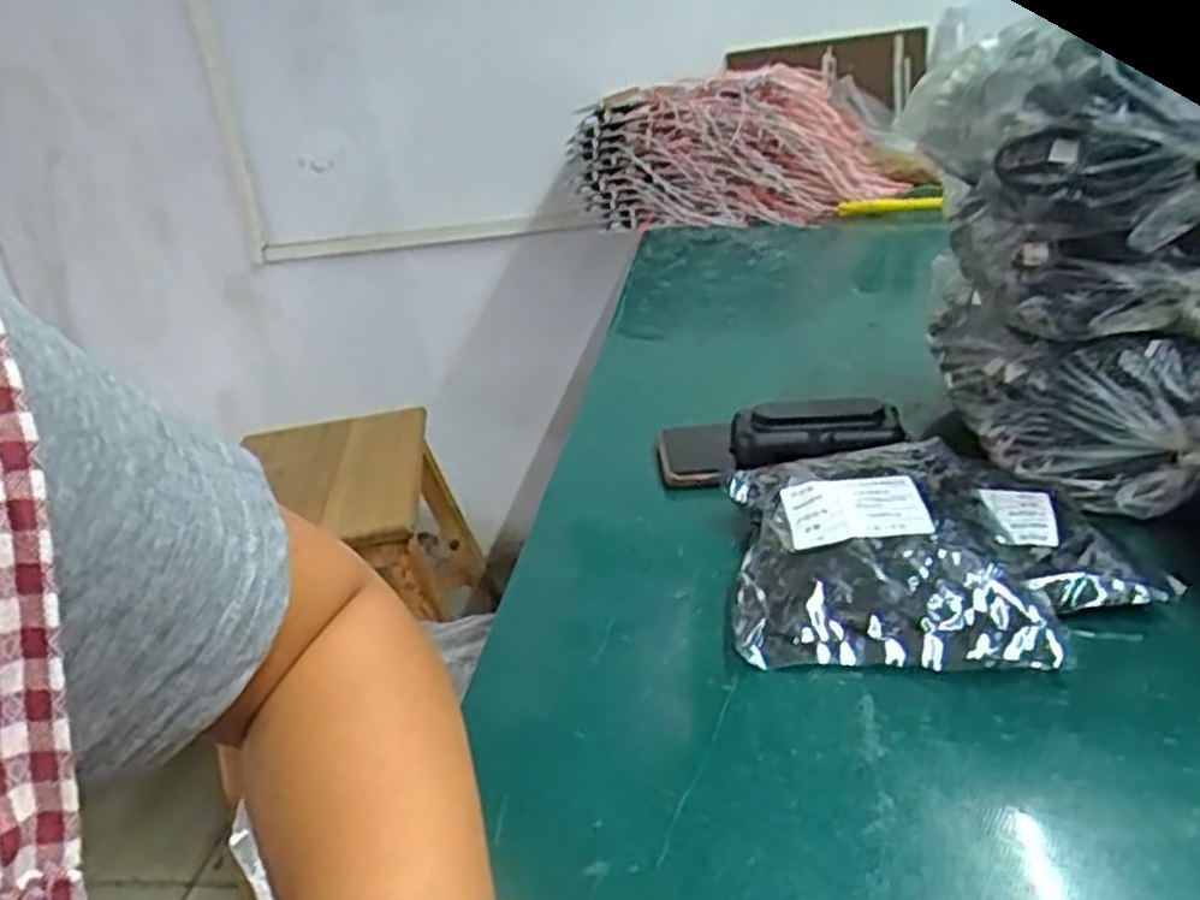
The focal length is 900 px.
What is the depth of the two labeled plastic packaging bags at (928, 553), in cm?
46.7
